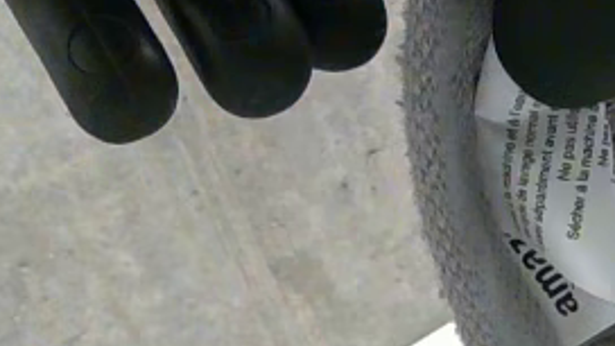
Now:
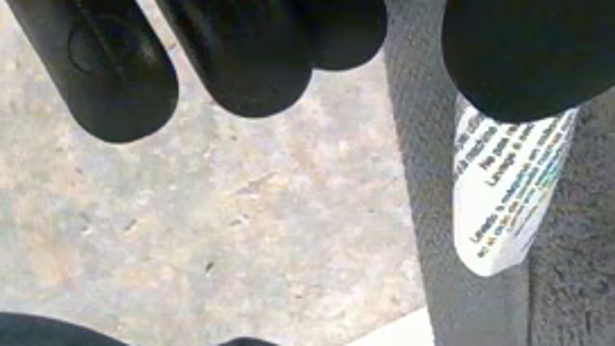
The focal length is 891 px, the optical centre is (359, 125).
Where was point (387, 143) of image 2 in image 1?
[203, 288]
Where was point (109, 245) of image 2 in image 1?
out of view
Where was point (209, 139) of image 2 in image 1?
[19, 301]
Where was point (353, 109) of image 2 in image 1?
[166, 258]
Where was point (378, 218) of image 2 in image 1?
out of view
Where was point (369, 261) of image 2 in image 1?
out of view
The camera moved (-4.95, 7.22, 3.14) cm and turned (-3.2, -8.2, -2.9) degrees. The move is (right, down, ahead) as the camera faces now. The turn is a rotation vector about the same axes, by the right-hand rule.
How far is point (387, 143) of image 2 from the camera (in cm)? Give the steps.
Match in image 1: (203, 288)
Lens distortion: small
Without the rotation = (203, 288) rotated by (3.2, 8.2, 2.9) degrees = (326, 230)
Parallax in y = 230 − 143 = 87 px
Pixels from centre = 230 − 125 = 105 px
Depth = (focal length × move down − pixels from centre × move ahead) / parallax = (891 × 7.22 − 105 × 3.14) / 87 = (6433.02 − 329.7) / 87 = 6103.32 / 87 = 70.2 cm
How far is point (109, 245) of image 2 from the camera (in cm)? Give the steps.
Match in image 1: out of view, so can't triangulate
Estimated depth ≈ 64.8 cm
